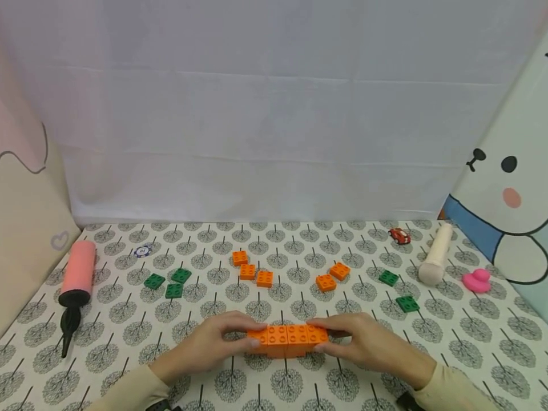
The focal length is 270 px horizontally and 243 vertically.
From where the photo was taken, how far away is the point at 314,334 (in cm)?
43.0

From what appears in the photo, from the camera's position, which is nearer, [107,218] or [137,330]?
[137,330]

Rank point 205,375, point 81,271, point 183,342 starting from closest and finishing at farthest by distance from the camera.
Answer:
point 183,342
point 205,375
point 81,271

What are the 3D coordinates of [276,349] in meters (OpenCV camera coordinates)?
(0.004, 0.263, 0.449)

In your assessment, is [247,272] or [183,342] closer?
[183,342]

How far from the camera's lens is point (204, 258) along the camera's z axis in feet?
2.072

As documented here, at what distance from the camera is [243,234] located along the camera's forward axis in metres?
0.703

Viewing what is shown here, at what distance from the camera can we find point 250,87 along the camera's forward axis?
520mm

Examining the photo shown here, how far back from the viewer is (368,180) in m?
0.676

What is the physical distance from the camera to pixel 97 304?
1.720ft

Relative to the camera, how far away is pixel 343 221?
0.751 metres

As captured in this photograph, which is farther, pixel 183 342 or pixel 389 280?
pixel 389 280

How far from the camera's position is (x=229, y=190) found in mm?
673

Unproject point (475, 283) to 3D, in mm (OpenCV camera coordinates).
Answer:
(415, 179, 585)

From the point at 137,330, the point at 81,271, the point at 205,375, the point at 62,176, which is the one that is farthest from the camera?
the point at 62,176

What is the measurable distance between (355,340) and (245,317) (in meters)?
0.170

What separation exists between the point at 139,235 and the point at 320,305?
477 mm

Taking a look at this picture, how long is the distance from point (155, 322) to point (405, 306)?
480 millimetres

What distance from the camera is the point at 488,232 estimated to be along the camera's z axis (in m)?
0.655

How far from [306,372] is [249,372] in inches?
3.69

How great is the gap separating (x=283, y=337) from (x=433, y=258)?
0.389 meters

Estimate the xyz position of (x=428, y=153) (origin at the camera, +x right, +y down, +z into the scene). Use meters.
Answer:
(0.358, -0.134, 0.650)

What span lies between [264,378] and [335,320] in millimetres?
157
